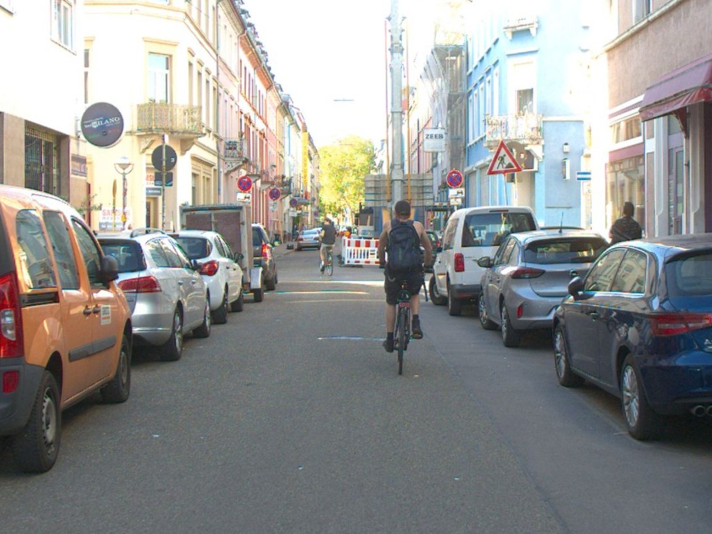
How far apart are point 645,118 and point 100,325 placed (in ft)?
39.0

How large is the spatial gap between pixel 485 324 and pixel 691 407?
9084 mm

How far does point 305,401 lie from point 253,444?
1.94 metres

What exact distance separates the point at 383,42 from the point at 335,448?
135 ft

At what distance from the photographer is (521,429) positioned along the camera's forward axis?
27.1ft

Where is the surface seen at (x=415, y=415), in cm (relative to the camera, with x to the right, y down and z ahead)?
(49, 117, 882)

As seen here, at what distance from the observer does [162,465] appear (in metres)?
7.07

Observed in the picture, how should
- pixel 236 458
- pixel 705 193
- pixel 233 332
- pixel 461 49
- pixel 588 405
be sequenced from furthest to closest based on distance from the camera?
pixel 461 49
pixel 705 193
pixel 233 332
pixel 588 405
pixel 236 458

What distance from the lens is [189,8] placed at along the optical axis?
133 ft

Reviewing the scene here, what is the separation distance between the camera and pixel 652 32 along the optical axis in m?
20.1

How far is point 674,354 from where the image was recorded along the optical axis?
24.3 ft

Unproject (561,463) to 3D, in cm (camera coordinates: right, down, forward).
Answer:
(137, 124, 709)

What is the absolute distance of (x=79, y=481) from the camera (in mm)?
6712

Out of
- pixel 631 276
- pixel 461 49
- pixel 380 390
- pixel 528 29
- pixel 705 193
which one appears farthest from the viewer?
pixel 461 49

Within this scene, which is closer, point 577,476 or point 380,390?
point 577,476

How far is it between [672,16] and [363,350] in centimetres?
941

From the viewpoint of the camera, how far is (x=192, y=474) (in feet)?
22.6

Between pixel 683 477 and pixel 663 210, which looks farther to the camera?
pixel 663 210

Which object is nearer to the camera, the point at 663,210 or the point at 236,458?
the point at 236,458

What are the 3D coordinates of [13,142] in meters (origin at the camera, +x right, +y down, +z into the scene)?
(-6.15, -2.14, 19.13)

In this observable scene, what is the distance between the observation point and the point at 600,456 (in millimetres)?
7262

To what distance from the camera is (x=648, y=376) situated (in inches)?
300

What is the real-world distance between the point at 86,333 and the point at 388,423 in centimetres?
243
